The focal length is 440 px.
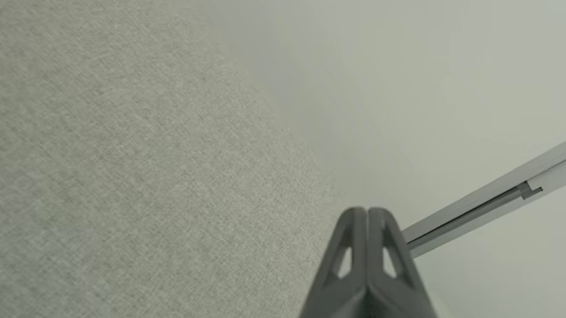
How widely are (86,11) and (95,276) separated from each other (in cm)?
17.6

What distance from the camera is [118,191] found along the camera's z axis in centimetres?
23.2

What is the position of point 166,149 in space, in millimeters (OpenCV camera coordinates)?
(-66, -5, 274)

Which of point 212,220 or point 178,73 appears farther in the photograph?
point 178,73

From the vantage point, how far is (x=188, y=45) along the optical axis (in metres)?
0.372

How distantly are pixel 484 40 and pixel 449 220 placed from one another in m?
0.313

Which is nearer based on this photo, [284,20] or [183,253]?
[183,253]

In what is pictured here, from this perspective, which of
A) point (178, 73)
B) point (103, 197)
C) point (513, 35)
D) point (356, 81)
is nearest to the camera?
point (103, 197)

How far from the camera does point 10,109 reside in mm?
219

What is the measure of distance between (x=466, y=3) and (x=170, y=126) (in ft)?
1.612

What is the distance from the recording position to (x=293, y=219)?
1.069ft

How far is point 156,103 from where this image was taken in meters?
0.293

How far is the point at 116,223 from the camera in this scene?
0.220 meters

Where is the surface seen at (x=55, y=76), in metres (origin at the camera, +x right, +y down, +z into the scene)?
(-0.112, -0.041, 0.249)

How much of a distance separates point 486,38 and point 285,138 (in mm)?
390

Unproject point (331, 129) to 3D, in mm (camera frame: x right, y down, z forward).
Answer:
(82, -48, 738)

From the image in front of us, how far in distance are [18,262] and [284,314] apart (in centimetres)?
13.6

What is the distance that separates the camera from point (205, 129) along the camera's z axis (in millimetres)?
313

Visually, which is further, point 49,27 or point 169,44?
point 169,44

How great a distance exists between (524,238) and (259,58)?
1.795ft

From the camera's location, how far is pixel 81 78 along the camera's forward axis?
0.261m

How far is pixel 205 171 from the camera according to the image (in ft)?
0.940

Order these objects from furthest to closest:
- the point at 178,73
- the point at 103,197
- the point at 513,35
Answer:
the point at 513,35 → the point at 178,73 → the point at 103,197
